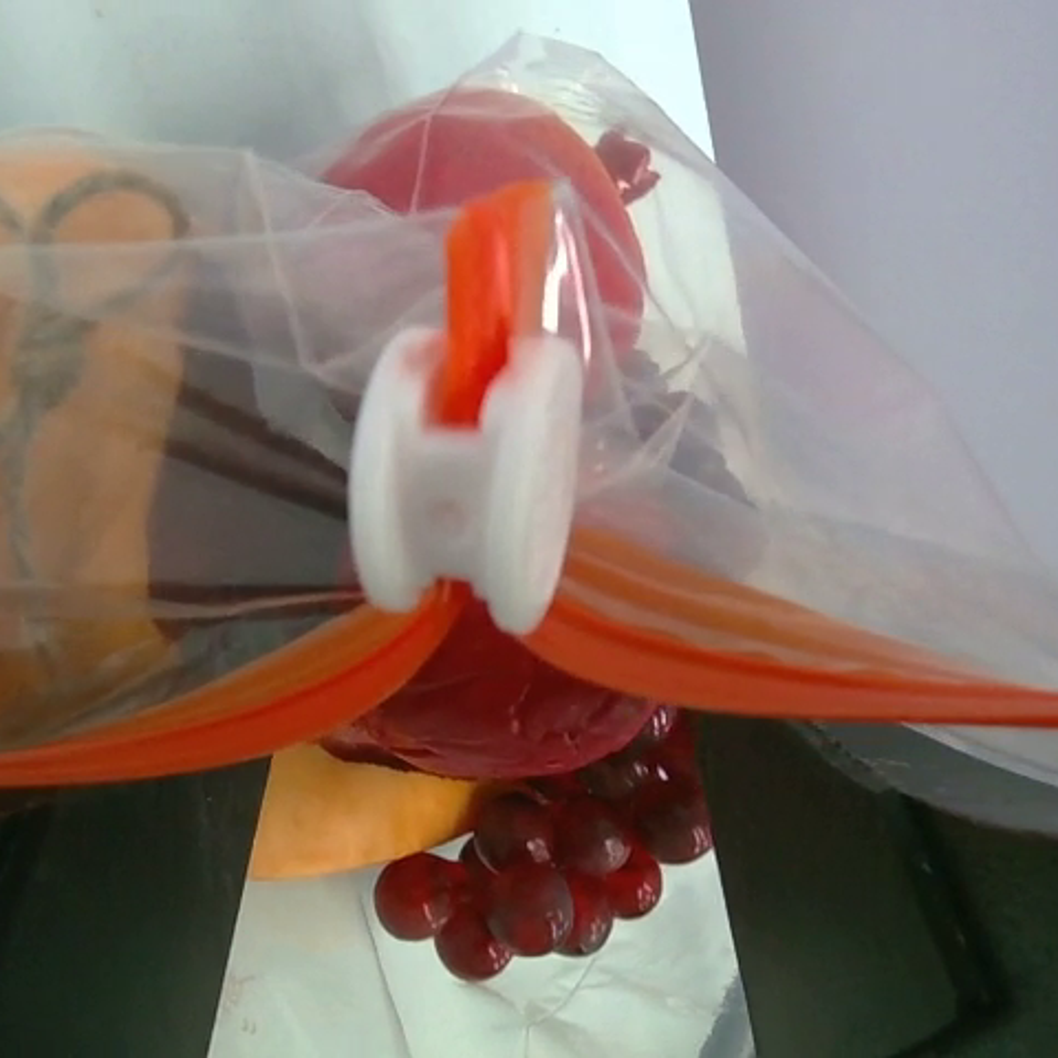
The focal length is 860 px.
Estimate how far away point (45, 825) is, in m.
0.071
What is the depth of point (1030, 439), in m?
0.453
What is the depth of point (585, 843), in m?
0.202
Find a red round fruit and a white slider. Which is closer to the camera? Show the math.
Red round fruit: at (422, 887), depth ≈ 19.6 cm
White slider: at (450, 505), depth ≈ 8.5 cm
Compare the depths: 8.5 < 19.6
Closer: white slider
